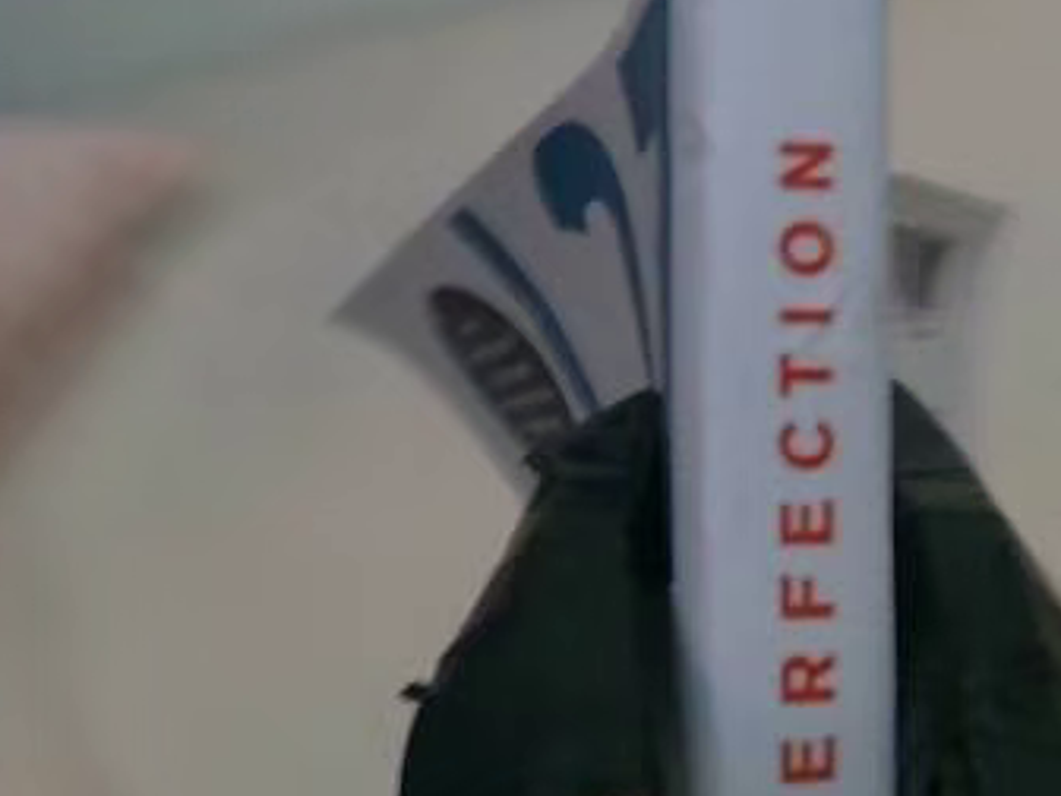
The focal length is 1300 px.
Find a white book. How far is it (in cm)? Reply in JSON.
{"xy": [781, 146], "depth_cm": 7.4}
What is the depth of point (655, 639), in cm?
7.2
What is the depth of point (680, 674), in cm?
7.3
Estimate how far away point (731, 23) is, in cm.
7.4
